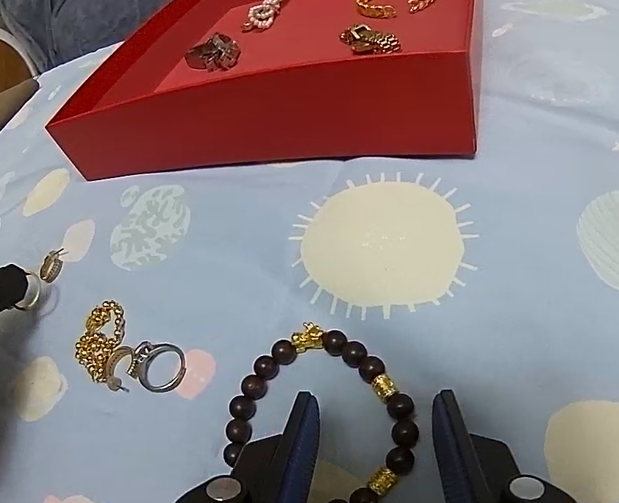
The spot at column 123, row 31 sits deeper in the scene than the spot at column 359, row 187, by 74cm.
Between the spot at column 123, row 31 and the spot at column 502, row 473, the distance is 114cm.
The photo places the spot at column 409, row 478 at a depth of 11cm.
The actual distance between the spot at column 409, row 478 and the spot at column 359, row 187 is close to 12cm.
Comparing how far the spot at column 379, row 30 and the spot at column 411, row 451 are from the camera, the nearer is the spot at column 411, row 451.
